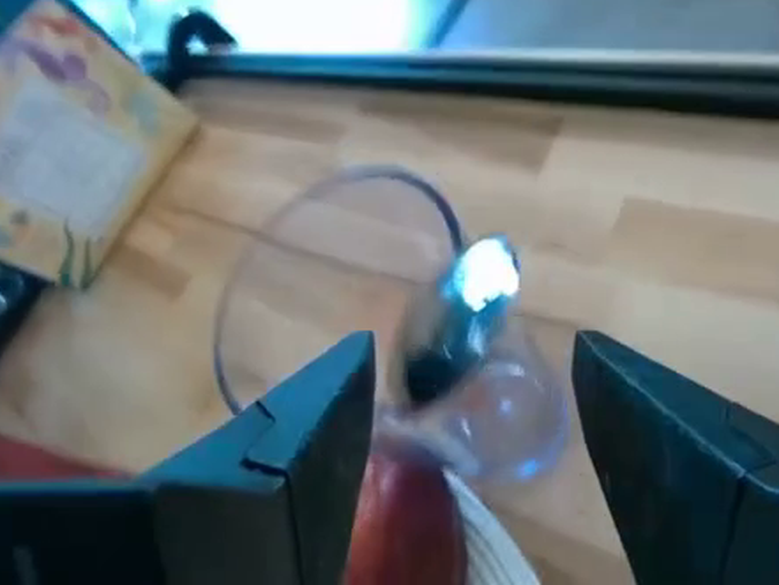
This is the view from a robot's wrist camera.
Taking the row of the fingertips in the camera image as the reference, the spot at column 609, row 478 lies below it.
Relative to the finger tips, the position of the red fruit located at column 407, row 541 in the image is lower.
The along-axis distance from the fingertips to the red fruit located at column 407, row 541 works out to 7.4 centimeters.
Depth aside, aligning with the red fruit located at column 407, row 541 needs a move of 2.2 centimeters left and 12.1 centimeters down.
